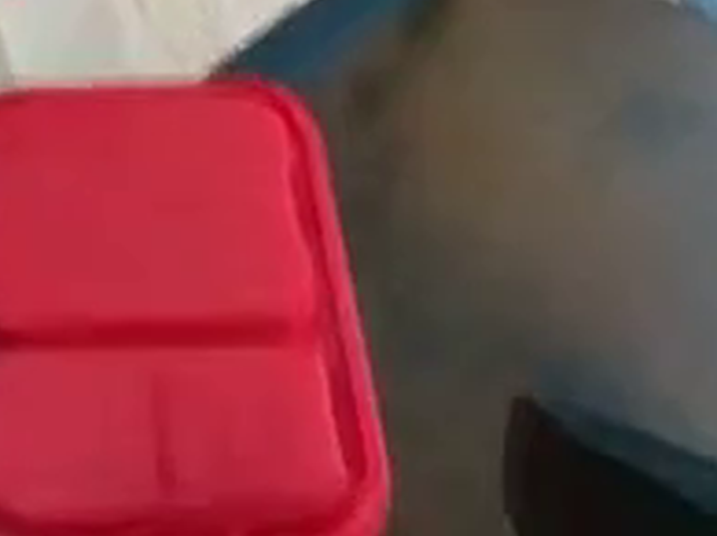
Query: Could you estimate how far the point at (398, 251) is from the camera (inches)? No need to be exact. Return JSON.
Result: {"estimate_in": 10}
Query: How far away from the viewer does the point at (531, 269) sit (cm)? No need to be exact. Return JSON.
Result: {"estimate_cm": 25}
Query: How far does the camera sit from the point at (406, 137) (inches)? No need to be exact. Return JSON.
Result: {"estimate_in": 10}
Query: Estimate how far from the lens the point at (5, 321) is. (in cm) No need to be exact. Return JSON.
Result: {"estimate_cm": 12}
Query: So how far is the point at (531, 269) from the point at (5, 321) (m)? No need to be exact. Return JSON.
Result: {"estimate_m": 0.15}
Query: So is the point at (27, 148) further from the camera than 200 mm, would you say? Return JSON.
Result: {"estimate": false}
